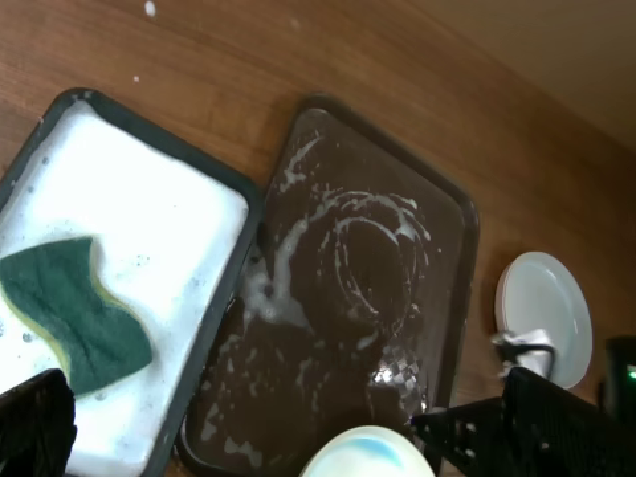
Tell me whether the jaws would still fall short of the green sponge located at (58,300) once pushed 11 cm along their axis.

Yes

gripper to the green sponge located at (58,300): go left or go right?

left

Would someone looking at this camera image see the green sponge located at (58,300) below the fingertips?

No

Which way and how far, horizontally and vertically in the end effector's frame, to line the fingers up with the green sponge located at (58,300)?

Left by 16.1 cm / down by 9.7 cm

